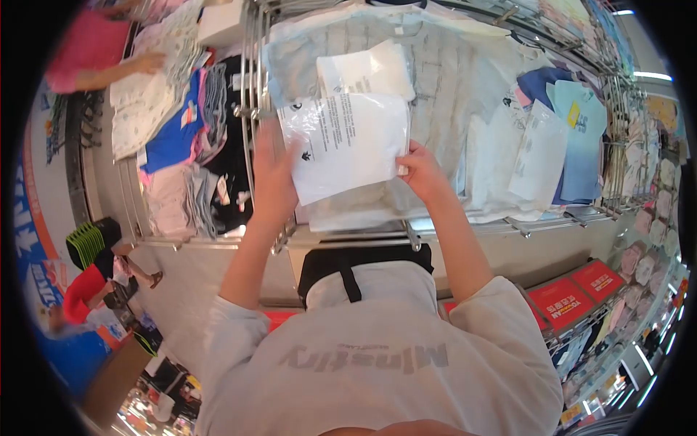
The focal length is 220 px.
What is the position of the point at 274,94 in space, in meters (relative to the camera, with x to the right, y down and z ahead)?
(-0.223, -0.330, 0.524)

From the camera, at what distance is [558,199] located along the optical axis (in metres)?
0.567

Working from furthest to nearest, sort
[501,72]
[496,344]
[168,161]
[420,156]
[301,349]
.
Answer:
[168,161], [501,72], [420,156], [301,349], [496,344]

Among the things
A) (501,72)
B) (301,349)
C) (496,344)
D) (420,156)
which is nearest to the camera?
(496,344)

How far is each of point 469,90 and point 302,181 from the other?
0.506 metres

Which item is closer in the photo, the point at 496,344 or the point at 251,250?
the point at 496,344

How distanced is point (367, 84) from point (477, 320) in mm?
592

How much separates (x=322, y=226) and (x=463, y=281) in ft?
1.433

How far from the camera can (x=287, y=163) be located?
0.333 metres

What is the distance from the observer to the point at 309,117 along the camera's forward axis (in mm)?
336

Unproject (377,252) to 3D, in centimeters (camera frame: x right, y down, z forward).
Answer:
(6.3, 11.0, 63.0)

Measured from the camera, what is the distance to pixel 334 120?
35.5cm

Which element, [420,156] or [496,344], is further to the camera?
[420,156]

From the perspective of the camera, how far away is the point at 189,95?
0.442 m

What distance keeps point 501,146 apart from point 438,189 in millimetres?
377

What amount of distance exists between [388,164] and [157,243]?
2.924 feet

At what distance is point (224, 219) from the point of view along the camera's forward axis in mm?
593

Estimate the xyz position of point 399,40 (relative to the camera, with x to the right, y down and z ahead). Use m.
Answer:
(0.118, -0.463, 0.454)

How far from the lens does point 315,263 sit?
2.305 ft

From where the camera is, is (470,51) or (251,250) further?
(470,51)

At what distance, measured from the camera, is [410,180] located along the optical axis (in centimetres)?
44.4

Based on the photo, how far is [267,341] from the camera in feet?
1.007

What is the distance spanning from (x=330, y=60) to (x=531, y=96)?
0.642 meters
